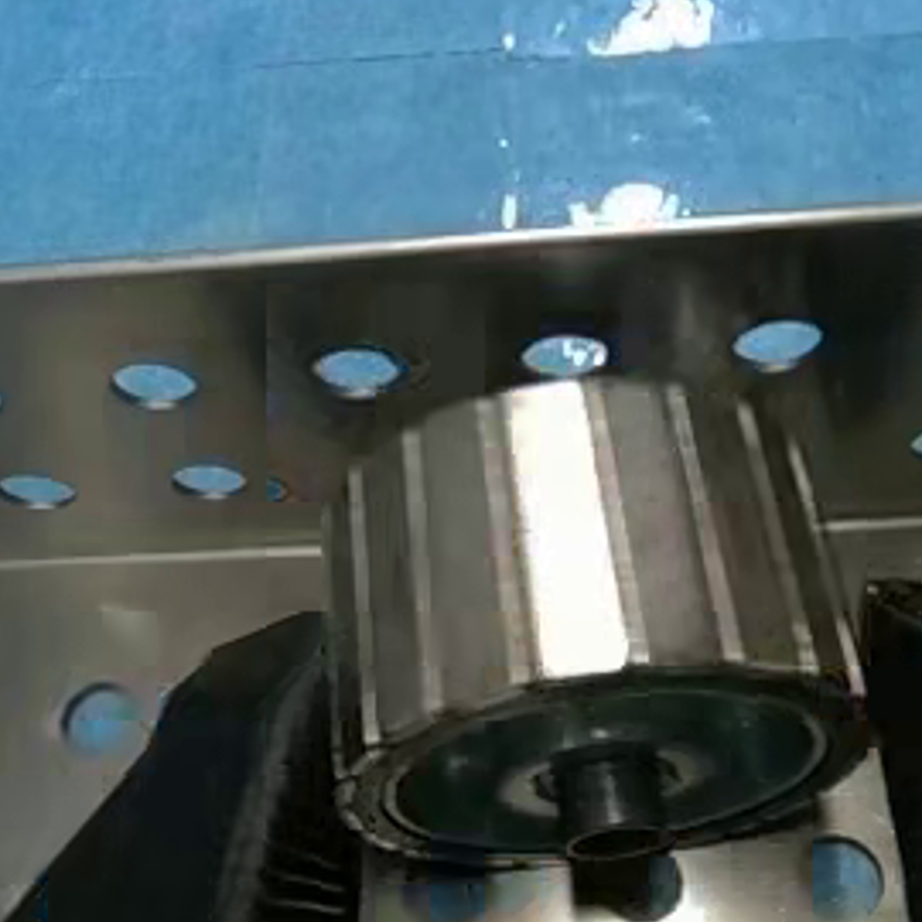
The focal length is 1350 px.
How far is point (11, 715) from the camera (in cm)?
12.2
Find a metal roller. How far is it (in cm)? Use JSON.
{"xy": [595, 660], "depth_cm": 8.4}
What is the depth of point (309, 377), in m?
0.11
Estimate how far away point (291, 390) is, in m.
0.11
